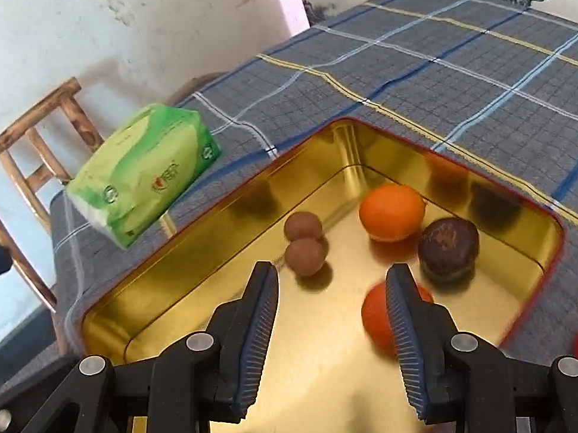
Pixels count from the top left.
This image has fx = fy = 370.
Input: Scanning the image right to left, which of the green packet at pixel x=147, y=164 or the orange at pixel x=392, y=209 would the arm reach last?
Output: the green packet
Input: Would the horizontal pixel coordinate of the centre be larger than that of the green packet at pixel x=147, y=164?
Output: yes
